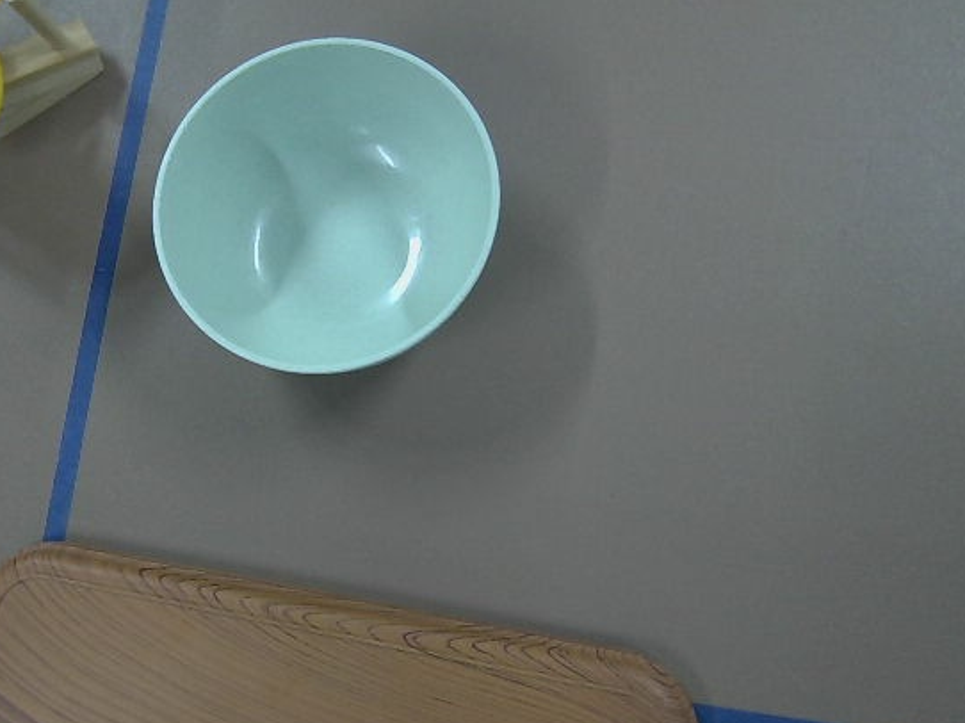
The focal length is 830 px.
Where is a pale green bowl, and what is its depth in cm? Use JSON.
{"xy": [326, 193], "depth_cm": 36.9}
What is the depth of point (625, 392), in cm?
34.7
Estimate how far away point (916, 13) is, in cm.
36.2
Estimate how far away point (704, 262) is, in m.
0.353
